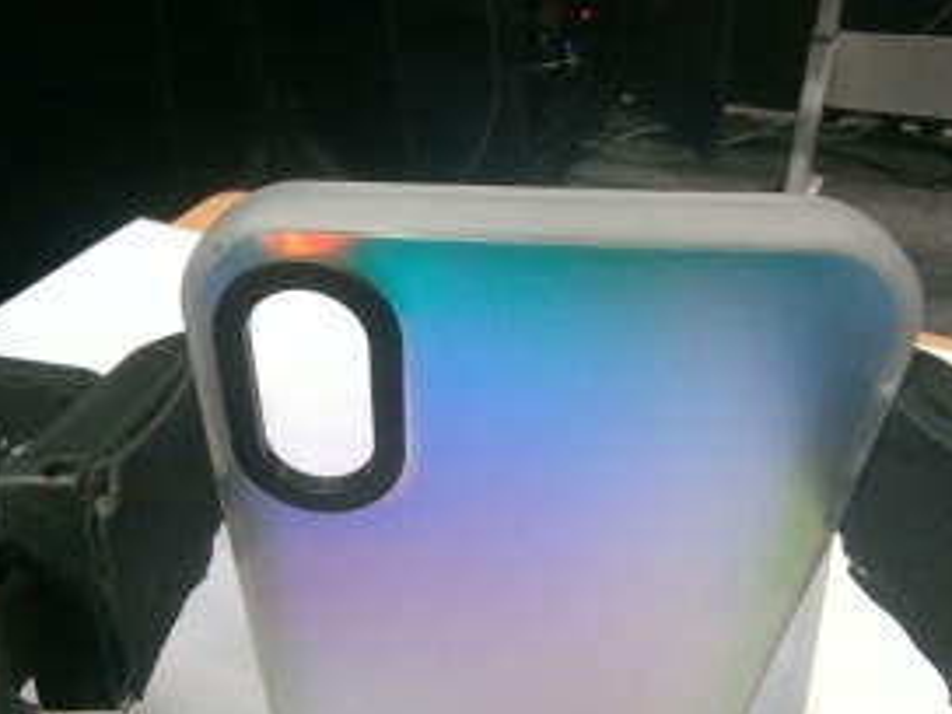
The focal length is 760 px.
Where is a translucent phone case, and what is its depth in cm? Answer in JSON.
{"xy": [523, 589], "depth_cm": 8.5}
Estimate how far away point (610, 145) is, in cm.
203.3
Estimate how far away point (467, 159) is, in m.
1.631
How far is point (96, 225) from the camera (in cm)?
139.4
